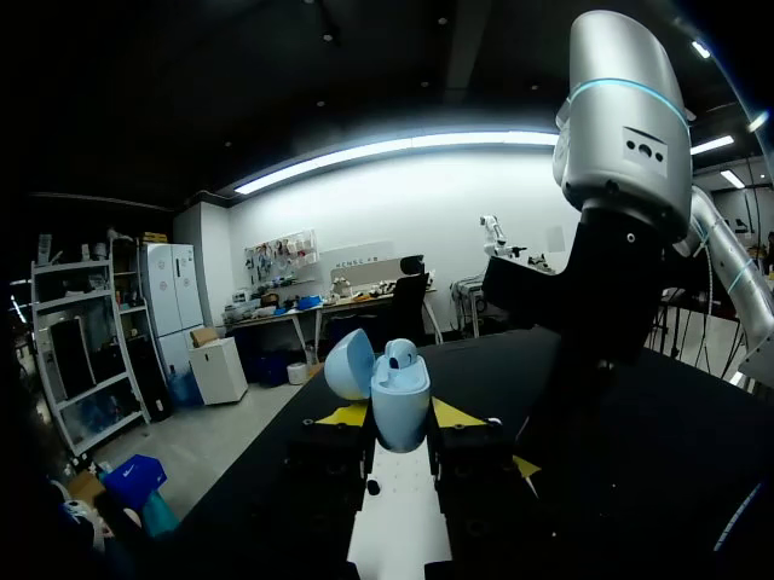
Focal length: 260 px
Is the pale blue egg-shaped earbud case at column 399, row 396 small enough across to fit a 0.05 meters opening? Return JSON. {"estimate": true}
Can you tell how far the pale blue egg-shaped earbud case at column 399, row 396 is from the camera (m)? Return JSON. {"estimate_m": 0.092}
